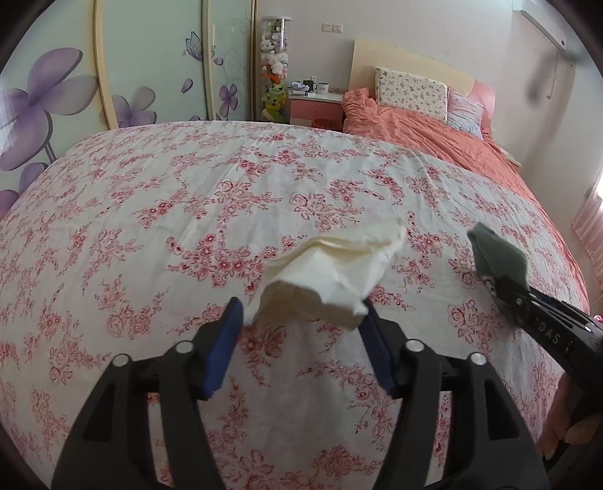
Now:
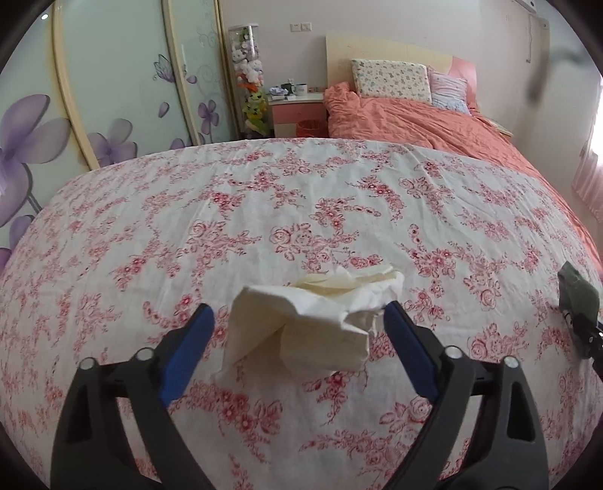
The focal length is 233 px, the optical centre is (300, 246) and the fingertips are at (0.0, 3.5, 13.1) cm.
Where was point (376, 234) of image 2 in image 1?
[378, 212]
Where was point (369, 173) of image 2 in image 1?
[378, 166]
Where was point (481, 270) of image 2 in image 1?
[465, 257]
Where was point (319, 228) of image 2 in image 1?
[331, 199]
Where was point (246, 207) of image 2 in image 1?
[270, 175]
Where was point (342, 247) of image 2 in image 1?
[350, 216]
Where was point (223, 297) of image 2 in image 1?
[245, 240]
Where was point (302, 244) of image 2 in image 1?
[317, 209]
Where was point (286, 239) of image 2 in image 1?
[304, 203]
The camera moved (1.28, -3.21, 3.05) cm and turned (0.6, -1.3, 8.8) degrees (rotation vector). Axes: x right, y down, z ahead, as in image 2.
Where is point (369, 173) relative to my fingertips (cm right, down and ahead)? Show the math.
Match in image 1: (378, 166)
Lens distortion: too large to triangulate
Estimated depth ≈ 24.6 cm
Right of the camera ≈ 7.8 cm
Down from the camera ≈ -8.3 cm
Offset = (right, down, depth) - fingertips = (7.8, -8.3, 24.6) - (0.0, 3.5, 13.1) = (7.8, -11.8, 11.5) cm
Is that point where the fingertips would close? no
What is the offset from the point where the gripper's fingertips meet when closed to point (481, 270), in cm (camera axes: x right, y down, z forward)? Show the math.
Match in image 1: (465, 257)
Lens distortion: too large to triangulate
Estimated depth ≈ 15.0 cm
Right of the camera ≈ 15.1 cm
Down from the camera ≈ 2.0 cm
Offset = (right, down, depth) - fingertips = (15.1, 2.0, 15.0) - (0.0, 3.5, 13.1) = (15.1, -1.5, 1.9) cm
Is that point where the fingertips would close? no
